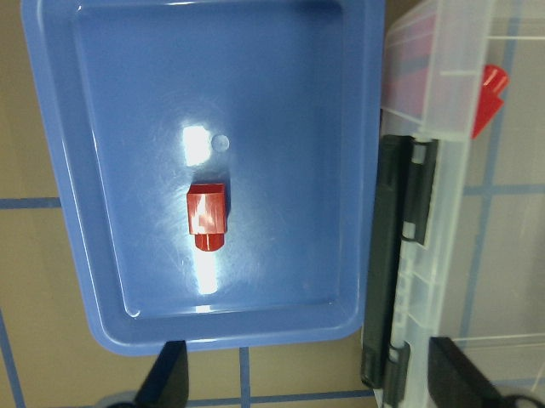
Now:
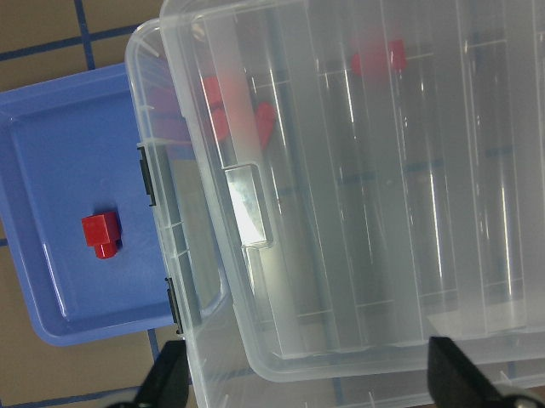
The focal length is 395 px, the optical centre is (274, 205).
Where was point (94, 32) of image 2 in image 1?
out of view
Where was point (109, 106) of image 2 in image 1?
[247, 21]
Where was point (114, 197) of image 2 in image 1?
[229, 164]
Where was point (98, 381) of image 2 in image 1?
hidden
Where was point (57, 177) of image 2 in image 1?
[144, 119]
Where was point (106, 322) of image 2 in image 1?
[191, 330]
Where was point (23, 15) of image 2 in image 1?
out of view
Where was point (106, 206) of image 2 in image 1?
[214, 176]
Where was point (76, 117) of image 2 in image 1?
[190, 29]
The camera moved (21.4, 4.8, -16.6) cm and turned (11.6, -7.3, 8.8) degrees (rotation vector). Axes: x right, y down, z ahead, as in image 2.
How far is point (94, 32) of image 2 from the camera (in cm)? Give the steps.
Same point in image 1: out of view, so can't triangulate
Depth by eye ≈ 49.6 cm
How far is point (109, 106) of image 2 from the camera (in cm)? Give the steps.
Same point in image 1: (247, 21)
Lens distortion: small
Corrected for the turn = (247, 21) rotated by (-11.6, 7.3, -8.8) degrees = (277, 113)
Disparity in x = 277 - 109 = 168 px
Pixels from centre = 277 - 274 = 3 px
Depth = (focal length * move right - pixels from centre * move ahead) / disparity = (395 * 21.4 - 3 * (-16.6)) / 168 = (8453 - (-49.8)) / 168 = 8502.8 / 168 = 50.6 cm
